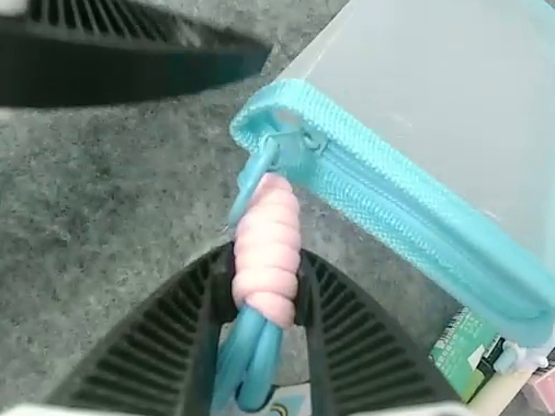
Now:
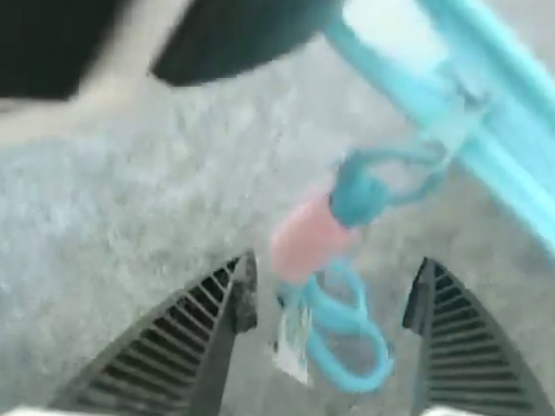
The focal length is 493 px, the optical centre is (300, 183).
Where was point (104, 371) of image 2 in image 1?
on the gripper
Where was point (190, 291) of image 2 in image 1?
on the gripper
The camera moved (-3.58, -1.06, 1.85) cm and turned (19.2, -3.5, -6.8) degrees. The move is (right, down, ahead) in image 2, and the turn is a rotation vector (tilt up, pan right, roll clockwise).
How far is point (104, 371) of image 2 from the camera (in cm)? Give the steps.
Same point in image 1: it moves with the camera, so can't triangulate
Depth by eye ~ 8.4 cm
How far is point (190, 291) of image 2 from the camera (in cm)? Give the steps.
Same point in image 1: it moves with the camera, so can't triangulate
Depth by eye ~ 10.9 cm
